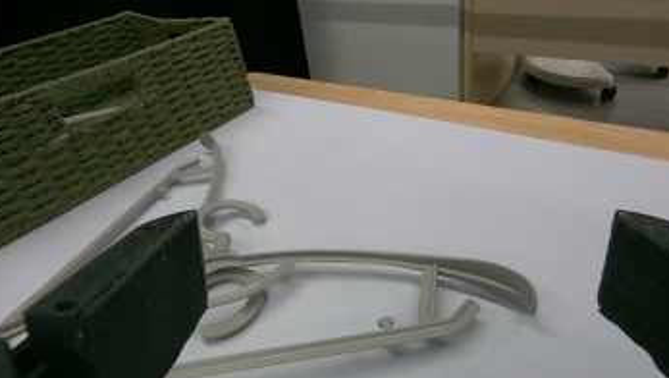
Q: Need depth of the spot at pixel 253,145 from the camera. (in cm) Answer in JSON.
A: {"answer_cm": 50.4}
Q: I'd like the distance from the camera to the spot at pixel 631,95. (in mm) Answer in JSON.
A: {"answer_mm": 1644}
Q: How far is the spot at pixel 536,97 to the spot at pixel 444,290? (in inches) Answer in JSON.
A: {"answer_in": 69.1}
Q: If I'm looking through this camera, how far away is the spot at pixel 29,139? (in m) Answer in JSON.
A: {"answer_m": 0.410}
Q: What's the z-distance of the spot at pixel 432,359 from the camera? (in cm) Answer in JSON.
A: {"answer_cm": 24.0}
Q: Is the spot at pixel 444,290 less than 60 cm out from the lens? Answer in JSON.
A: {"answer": true}
